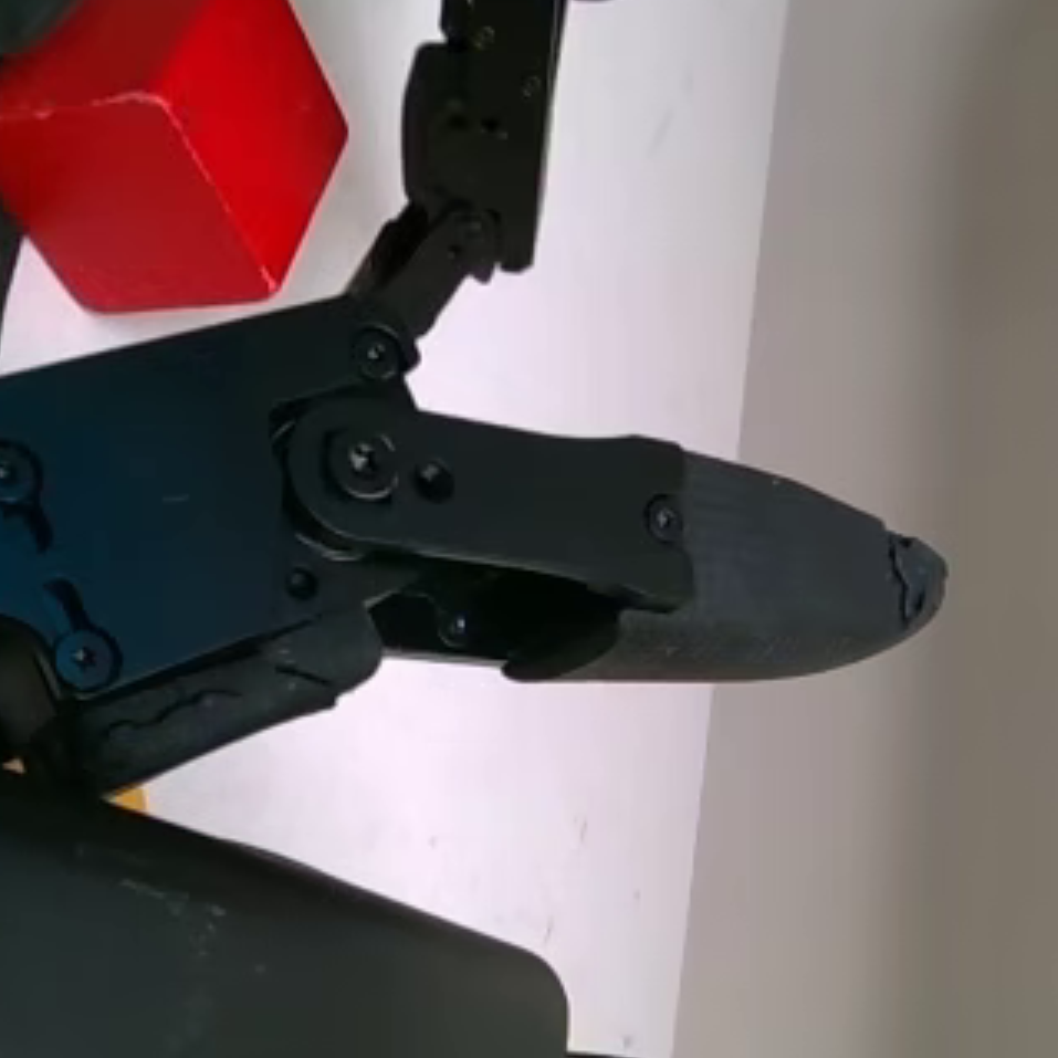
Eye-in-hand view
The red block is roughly 0.06 m across.
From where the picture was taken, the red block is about 0.21 m away.
